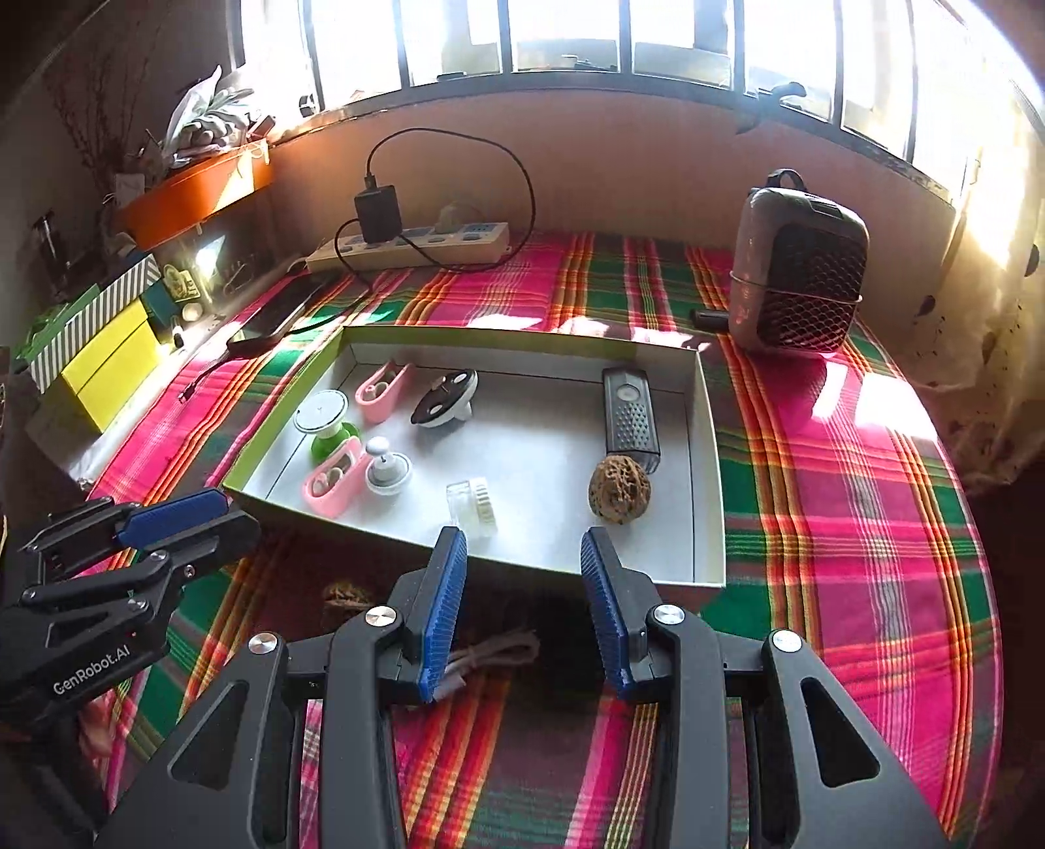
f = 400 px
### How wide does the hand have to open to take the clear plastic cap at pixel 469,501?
1.8 cm.

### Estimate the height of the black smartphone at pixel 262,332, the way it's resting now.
1.5 cm.

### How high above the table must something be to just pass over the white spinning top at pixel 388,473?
3.4 cm.

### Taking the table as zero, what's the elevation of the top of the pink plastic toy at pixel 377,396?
2.0 cm.

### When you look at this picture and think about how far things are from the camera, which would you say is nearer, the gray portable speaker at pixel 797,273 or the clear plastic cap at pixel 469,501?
The clear plastic cap.

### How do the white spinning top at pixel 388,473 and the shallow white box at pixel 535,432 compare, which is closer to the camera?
The white spinning top.

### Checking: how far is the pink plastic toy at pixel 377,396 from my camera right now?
25.1 cm.

